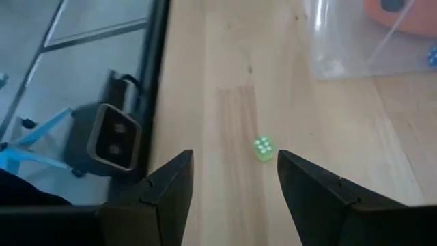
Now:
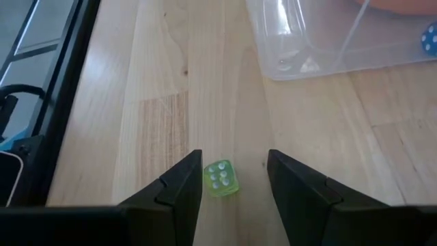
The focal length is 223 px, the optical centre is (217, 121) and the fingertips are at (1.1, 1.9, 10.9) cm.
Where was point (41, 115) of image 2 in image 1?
[138, 99]
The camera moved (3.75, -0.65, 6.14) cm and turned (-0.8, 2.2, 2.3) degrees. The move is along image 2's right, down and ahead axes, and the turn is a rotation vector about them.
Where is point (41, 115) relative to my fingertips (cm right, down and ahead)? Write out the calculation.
Match in image 1: (138, 99)
Lens distortion: small
Without the rotation = (138, 99) rotated by (0.8, -2.2, -2.3) degrees = (127, 99)
Shift in x = 127 - 41 = 86 px
Pixels from centre = 127 - 217 = -90 px
Depth = (focal length * move right - pixels from centre * move ahead) / shift = (223 * 3.75 - (-90) * 6.14) / 86 = (836.25 - (-552.6)) / 86 = 1388.85 / 86 = 16.1 cm
Right of the camera: about -12.9 cm
Down from the camera: about -0.5 cm
Offset = (right, down, depth) - fingertips = (-12.9, -0.5, 16.1) - (1.1, 1.9, 10.9) = (-14.0, -2.4, 5.2) cm
Between the fingers? no
